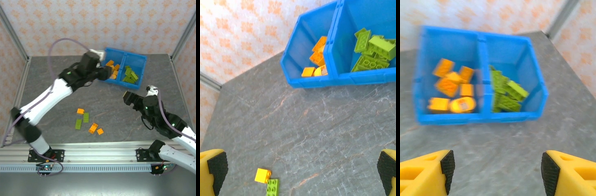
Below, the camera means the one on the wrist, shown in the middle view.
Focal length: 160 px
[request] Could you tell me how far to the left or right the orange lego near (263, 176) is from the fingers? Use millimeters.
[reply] 101 millimeters left
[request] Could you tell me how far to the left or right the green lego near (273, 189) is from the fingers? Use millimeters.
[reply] 71 millimeters left
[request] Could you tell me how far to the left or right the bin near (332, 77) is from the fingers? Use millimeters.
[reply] 76 millimeters right
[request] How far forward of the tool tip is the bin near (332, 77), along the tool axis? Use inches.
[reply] 12 inches
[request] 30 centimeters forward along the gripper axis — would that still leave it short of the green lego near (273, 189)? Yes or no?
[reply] no
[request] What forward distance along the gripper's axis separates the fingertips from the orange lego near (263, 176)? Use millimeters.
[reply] 215 millimeters
